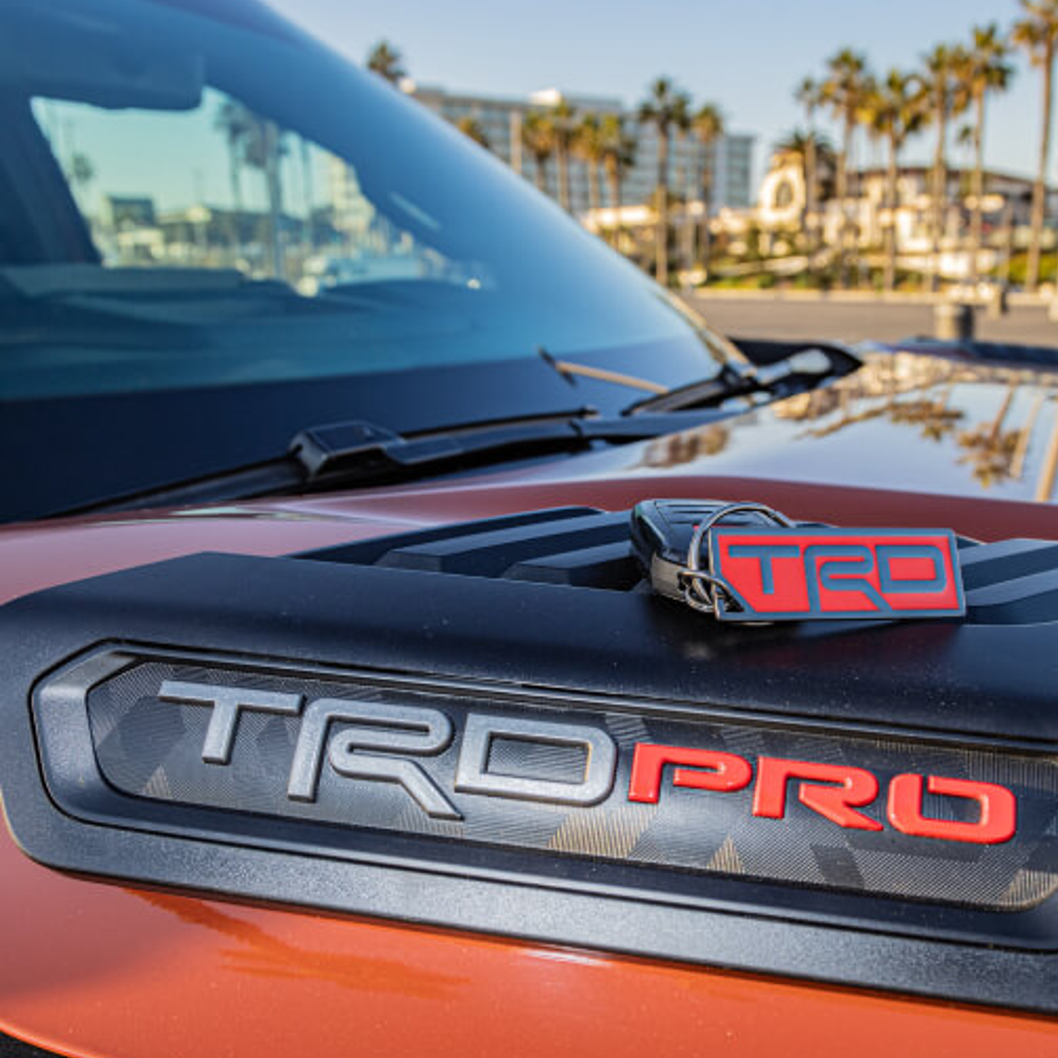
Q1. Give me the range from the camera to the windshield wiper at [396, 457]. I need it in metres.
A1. 1.232 m or so.

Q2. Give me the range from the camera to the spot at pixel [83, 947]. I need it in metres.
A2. 1.130 m or so.

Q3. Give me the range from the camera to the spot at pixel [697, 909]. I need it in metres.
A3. 1.121 m or so.

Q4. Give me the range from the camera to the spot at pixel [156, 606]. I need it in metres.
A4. 1.131 m or so.

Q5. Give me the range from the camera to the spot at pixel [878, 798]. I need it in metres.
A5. 1.119 m or so.

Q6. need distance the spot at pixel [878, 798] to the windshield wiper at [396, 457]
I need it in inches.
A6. 15.2 in or so.

